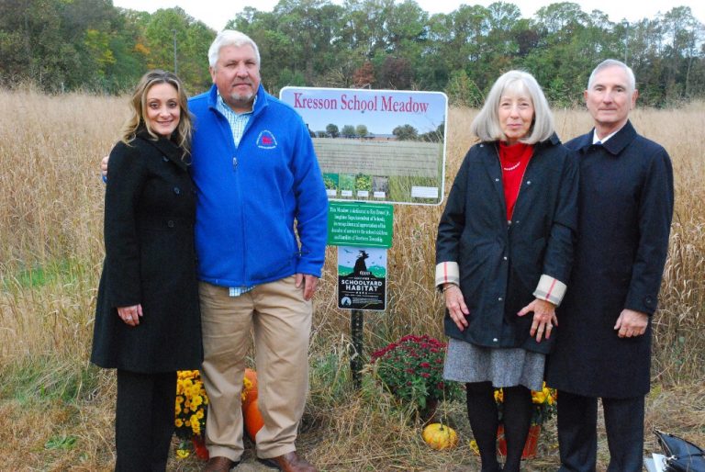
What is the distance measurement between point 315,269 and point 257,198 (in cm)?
47

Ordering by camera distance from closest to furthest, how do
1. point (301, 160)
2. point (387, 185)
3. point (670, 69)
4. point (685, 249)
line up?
point (301, 160), point (387, 185), point (685, 249), point (670, 69)

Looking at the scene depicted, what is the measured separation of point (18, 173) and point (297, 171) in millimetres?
5380

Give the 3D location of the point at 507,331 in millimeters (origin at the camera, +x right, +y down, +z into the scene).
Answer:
(630, 391, 2719)

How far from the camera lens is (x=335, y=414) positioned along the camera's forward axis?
368 cm

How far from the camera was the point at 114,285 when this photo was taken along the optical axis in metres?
2.66

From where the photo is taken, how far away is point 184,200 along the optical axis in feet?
9.11

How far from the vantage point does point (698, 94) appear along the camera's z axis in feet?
54.4

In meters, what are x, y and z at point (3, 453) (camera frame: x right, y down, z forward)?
(-1.79, 1.11, 3.41)

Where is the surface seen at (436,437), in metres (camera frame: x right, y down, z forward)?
(0.44, 1.06, 3.52)

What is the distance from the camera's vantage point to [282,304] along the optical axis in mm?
3131

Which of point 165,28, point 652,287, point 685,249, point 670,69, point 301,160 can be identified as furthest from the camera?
point 165,28

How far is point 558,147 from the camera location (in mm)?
2744

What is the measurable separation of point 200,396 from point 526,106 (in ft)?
6.83

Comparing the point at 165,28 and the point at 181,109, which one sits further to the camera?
the point at 165,28

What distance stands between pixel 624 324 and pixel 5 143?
7566 millimetres

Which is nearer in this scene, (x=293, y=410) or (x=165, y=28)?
(x=293, y=410)

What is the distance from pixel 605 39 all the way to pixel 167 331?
40.8 m

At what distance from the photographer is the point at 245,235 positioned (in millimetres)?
2947

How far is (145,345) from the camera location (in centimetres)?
275

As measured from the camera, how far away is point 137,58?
4431 centimetres

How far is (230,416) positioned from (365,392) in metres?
0.79

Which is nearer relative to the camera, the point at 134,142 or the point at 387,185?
the point at 134,142
